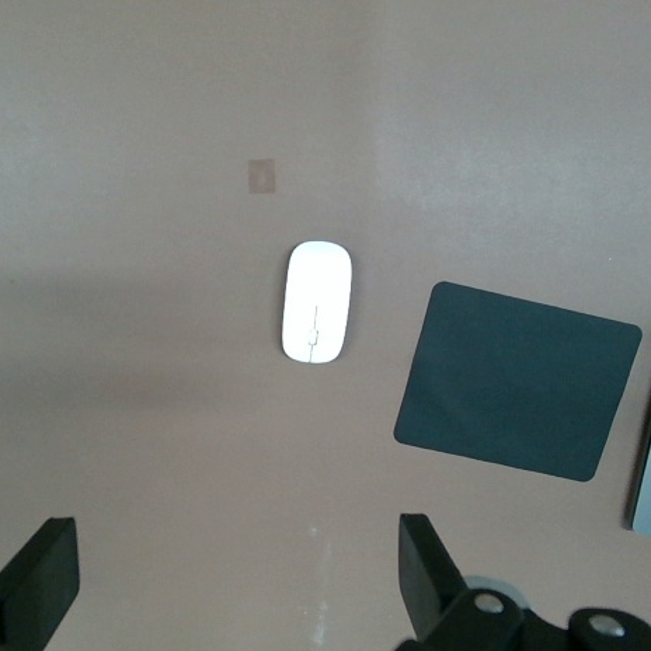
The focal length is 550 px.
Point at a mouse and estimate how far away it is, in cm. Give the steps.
Position in the image: (319, 272)
Opposite edges: (311, 363), (322, 241)
Span in pixels = sqrt((322 - 311)**2 + (363 - 241)**2) = 122 px
Actual span ~ 11.2 cm
Distance from the camera = focal length * actual span / span in pixels = 550 * 11.2 / 122 = 50.5 cm
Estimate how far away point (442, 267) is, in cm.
50.3
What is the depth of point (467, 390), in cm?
52.1
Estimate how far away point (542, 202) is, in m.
0.49
